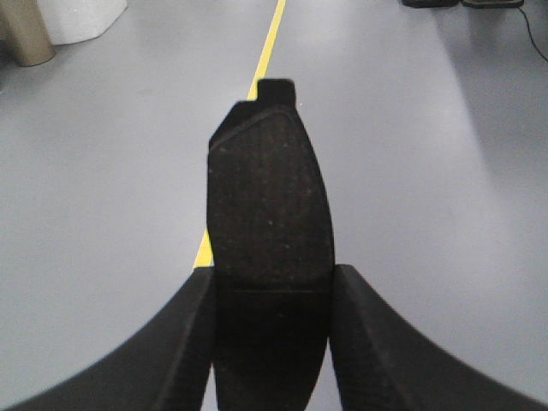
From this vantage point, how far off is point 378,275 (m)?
1.298
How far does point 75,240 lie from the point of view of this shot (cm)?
150.6
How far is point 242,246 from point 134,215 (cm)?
154.0
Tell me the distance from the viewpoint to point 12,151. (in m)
1.934
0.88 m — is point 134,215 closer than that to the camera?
No
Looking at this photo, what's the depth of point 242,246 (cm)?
11.9
